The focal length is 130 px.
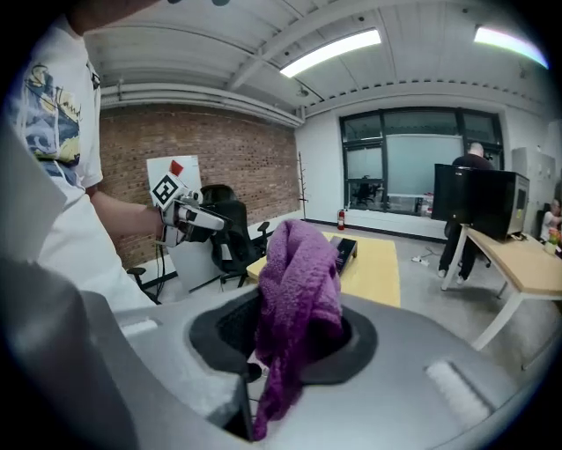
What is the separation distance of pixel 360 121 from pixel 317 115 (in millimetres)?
910

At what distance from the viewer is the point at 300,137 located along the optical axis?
2.73 m

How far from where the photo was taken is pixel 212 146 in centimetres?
164.3

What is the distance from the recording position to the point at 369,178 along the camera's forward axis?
7.557 ft

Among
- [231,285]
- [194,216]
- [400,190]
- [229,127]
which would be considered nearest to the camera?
[194,216]

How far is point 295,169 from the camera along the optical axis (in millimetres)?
2959

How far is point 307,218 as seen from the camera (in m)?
3.22

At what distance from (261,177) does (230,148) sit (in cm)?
73.2

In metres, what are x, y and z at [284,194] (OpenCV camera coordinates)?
(0.085, -0.666, 2.835)

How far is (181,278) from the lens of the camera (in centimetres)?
117.0

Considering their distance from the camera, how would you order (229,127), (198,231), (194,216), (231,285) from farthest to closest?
(229,127)
(231,285)
(198,231)
(194,216)

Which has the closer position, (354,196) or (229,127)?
(229,127)

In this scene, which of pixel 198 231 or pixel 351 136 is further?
pixel 351 136

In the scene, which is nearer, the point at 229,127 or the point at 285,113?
the point at 229,127

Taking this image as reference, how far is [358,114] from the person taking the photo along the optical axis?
199.0 cm

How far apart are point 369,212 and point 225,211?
8.640 feet

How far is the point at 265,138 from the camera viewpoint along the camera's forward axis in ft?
7.38

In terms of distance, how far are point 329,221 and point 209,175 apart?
2.47 meters

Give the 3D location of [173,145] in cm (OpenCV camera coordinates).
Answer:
(-135.2, -98.9, 128.2)

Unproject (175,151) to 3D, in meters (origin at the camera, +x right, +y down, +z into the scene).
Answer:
(-1.333, -0.915, 1.319)

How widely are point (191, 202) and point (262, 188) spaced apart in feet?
7.28

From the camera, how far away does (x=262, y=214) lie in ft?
8.19

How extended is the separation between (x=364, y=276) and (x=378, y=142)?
2809 mm
